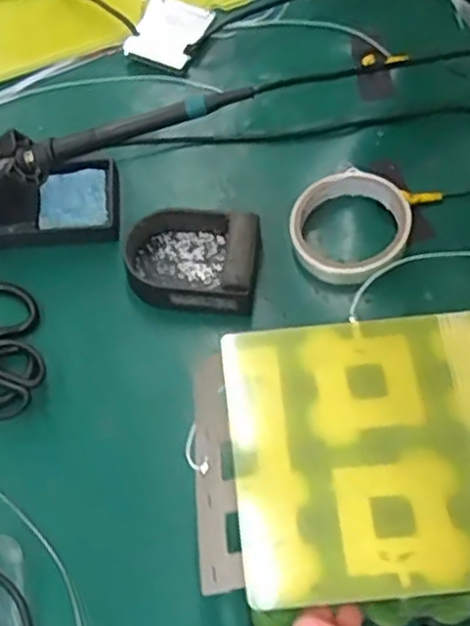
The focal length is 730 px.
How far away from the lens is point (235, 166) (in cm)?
62.5

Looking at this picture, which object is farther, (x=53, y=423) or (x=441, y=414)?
(x=53, y=423)

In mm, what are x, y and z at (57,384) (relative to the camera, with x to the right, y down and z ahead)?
(-130, 52, 526)

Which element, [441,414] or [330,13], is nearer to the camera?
[441,414]

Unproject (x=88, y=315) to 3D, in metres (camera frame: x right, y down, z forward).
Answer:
(-0.113, 0.002, 0.558)

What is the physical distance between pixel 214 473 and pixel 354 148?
359mm

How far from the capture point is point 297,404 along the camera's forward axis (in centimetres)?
36.3

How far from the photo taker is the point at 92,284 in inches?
22.51

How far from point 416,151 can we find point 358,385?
0.31 meters

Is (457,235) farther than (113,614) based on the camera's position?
Yes

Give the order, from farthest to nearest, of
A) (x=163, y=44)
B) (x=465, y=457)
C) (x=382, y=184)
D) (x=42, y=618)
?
1. (x=163, y=44)
2. (x=382, y=184)
3. (x=42, y=618)
4. (x=465, y=457)

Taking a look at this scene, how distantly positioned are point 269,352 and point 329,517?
3.52 inches

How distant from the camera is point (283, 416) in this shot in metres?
0.36

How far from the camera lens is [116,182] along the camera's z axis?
608mm

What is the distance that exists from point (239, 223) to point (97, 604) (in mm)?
282

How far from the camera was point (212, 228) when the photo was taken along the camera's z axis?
1.885ft

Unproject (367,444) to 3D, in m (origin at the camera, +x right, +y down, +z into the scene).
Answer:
(0.064, 0.064, 0.351)

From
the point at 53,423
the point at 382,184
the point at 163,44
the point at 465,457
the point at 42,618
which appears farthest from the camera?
the point at 163,44

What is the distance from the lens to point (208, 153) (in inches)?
24.80

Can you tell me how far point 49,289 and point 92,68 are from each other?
0.24 metres

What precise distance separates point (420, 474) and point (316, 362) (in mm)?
75

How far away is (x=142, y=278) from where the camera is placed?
22.12 inches

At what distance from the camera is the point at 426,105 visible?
0.64 metres
